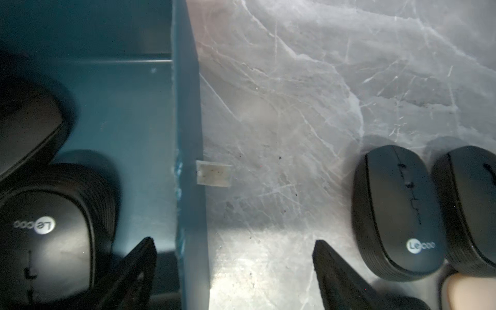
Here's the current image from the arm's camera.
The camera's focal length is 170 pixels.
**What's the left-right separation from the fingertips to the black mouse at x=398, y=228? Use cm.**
11 centimeters right, more or less.

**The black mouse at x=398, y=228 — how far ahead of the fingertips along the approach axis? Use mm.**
About 26 millimeters along the axis.

